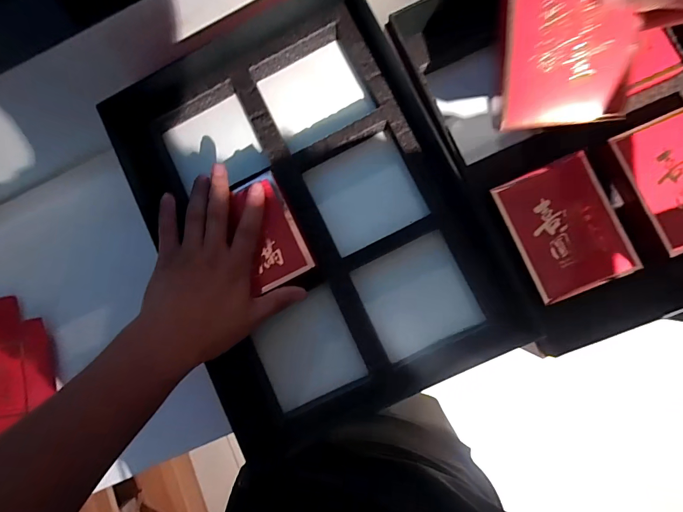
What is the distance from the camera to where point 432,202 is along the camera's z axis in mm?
360

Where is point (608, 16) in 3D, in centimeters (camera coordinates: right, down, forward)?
(19.0, -17.1, 28.0)

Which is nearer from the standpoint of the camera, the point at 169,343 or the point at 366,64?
the point at 169,343

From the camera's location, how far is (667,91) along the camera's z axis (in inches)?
14.94

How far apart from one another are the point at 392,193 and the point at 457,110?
0.139 m

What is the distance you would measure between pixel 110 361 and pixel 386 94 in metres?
0.308

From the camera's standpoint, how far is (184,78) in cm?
35.1

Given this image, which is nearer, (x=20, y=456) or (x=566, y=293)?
(x=20, y=456)

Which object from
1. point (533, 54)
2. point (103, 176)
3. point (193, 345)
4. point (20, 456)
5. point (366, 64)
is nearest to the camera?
point (20, 456)

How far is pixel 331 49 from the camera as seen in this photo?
0.387 meters

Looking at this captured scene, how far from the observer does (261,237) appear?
32.8cm

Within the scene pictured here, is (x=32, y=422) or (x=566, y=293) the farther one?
(x=566, y=293)

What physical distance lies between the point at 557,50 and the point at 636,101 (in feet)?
0.480

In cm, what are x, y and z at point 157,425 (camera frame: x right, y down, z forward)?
(-23.1, 21.2, 47.2)

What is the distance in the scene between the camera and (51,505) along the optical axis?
215 mm

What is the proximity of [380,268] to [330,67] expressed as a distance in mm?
212

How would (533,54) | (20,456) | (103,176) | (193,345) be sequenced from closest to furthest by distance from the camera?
(20,456)
(193,345)
(533,54)
(103,176)

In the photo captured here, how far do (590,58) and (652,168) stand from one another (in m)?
0.133

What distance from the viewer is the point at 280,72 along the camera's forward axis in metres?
0.388

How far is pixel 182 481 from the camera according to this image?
1.148 metres

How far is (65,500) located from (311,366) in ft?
0.663

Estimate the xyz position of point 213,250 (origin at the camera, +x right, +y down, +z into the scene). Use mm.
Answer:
(-107, -5, 315)

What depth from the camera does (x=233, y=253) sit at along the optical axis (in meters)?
0.320
